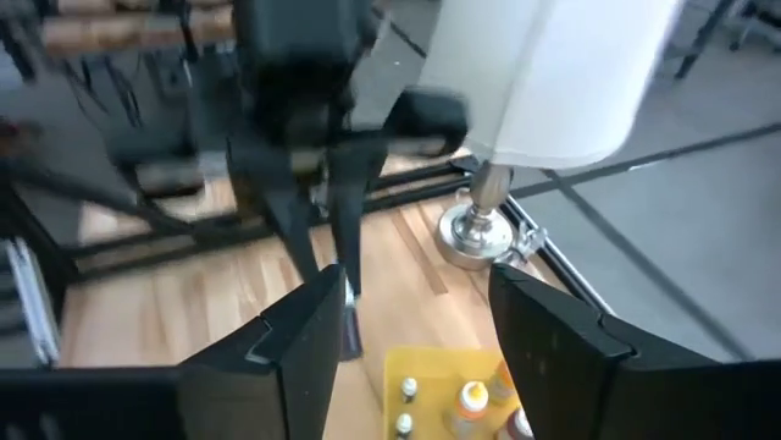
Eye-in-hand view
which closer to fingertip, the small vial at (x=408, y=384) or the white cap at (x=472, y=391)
the white cap
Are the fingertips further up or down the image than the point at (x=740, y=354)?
up
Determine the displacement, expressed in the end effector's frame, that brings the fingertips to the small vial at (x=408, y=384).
0.014 m to the right, 0.307 m down, 0.285 m forward
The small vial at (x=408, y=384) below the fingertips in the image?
yes
